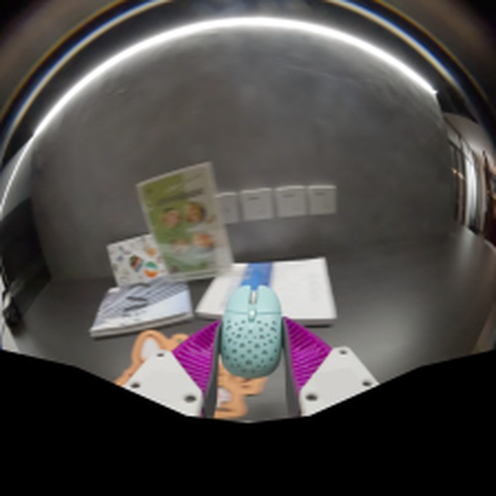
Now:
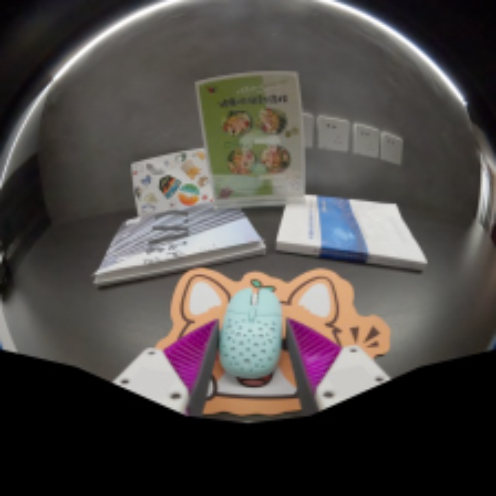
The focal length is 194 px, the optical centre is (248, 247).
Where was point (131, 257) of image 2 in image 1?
[113, 320]
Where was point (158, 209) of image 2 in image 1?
[131, 280]
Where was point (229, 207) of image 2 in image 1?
[178, 280]
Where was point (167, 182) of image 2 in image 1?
[134, 261]
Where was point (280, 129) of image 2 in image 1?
[201, 218]
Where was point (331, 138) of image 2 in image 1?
[254, 209]
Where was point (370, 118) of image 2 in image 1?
[295, 177]
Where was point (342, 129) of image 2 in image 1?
[264, 198]
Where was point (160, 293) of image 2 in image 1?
[128, 344]
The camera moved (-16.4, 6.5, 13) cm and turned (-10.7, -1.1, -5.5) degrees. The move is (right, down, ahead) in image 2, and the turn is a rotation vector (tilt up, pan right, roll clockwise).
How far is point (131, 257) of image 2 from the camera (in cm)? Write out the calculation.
In image 1: (113, 320)
Lens distortion: too large to triangulate
Estimated depth: about 29.4 cm
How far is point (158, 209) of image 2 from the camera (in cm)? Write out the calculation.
In image 1: (131, 280)
Lens distortion: too large to triangulate
Estimated depth: about 45.6 cm
